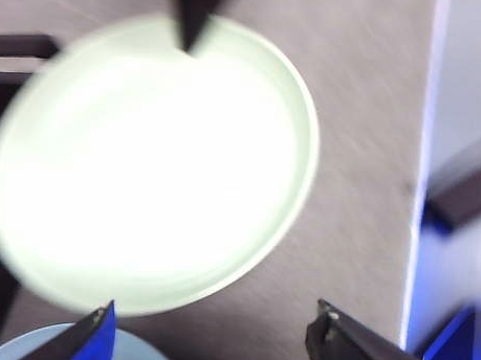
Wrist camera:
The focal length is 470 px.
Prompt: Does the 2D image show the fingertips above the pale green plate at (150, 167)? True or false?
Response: False

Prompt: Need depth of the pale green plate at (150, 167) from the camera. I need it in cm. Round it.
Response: 30 centimetres

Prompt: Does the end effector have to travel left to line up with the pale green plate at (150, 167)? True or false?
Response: True

